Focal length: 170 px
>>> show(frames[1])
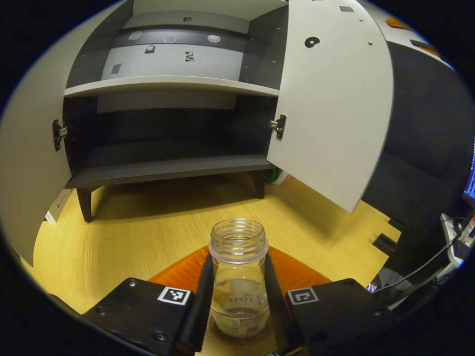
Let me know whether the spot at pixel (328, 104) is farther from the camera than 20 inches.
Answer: Nope.
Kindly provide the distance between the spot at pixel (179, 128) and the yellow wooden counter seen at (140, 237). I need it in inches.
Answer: 15.1 inches.
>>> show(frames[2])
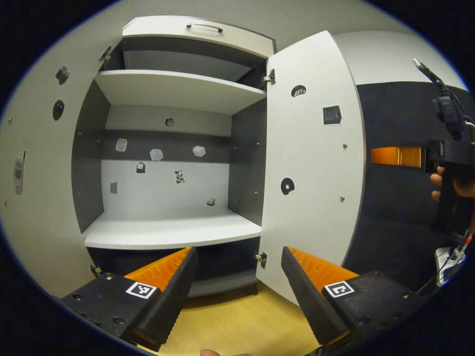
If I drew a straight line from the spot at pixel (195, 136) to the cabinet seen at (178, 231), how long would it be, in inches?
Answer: 15.3 inches.
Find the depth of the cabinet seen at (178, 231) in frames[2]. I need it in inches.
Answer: 15.0 inches.
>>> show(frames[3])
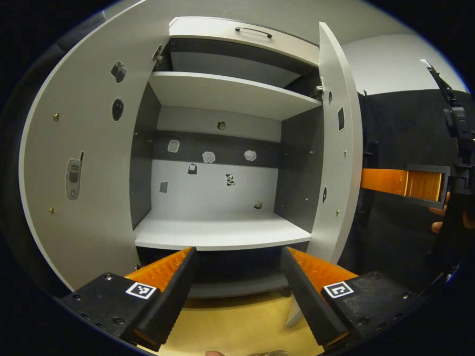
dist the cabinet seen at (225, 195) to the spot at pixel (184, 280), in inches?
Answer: 20.6 inches.
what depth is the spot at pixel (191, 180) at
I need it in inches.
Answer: 23.1 inches.
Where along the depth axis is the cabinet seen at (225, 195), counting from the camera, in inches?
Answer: 24.4 inches.
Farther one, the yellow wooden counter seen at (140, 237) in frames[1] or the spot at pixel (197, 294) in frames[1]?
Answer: The yellow wooden counter seen at (140, 237) in frames[1].
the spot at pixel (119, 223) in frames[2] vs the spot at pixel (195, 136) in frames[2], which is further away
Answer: The spot at pixel (195, 136) in frames[2].
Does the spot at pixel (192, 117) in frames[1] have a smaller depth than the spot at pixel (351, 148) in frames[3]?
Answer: Nope.
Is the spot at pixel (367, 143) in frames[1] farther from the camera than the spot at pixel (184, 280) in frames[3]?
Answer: Yep.
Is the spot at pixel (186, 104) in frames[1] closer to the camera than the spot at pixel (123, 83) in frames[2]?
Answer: Nope.
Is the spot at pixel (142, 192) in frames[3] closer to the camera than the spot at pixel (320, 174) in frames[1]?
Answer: Nope.
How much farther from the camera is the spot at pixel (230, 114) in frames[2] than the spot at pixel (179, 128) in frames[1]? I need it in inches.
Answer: 5.5 inches.
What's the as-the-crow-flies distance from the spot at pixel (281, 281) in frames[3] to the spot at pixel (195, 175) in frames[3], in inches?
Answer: 19.8 inches.
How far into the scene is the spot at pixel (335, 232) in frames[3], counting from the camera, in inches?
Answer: 11.9 inches.
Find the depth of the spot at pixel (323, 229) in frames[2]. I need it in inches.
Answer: 9.8 inches.
